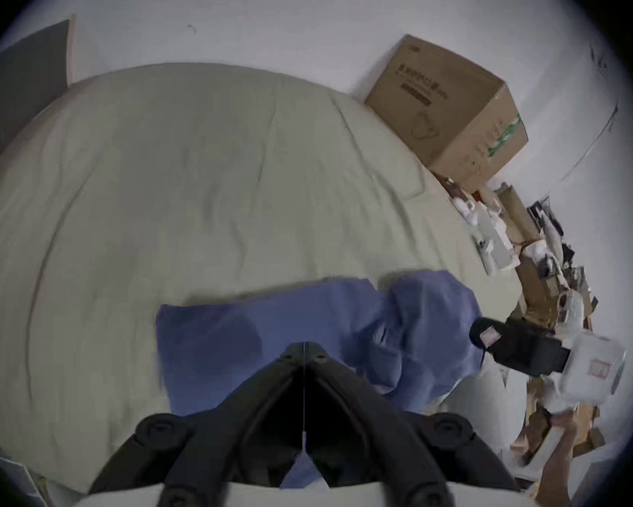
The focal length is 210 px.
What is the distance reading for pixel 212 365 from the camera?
136mm

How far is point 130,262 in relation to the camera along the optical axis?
14.7 centimetres

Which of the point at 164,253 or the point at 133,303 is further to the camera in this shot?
the point at 164,253

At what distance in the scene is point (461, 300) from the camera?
0.839 ft

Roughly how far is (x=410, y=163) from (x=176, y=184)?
65.2 cm

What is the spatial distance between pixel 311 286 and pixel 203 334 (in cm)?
11.3

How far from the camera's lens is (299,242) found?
0.244 m

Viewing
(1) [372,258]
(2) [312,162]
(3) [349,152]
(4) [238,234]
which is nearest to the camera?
(4) [238,234]

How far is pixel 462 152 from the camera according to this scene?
0.637 meters

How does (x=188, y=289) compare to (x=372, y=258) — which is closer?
(x=188, y=289)

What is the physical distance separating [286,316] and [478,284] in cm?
48.9

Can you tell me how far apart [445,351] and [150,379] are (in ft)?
1.021

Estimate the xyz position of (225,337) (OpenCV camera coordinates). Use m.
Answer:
(-0.074, 0.069, 0.152)

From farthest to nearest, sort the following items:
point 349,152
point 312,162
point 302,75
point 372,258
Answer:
point 302,75
point 349,152
point 312,162
point 372,258

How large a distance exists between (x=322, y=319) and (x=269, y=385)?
12.9 centimetres

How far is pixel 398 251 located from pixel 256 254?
22.0 cm

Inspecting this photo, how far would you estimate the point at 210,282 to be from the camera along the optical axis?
176mm

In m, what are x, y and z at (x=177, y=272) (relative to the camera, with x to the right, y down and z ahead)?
(-0.129, 0.017, 0.166)

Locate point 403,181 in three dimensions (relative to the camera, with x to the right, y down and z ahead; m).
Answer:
(0.223, -0.183, 0.484)

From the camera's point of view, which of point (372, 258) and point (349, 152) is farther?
point (349, 152)

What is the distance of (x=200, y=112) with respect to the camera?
1.023 ft

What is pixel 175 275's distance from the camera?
164 mm

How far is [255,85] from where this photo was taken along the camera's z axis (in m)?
0.493
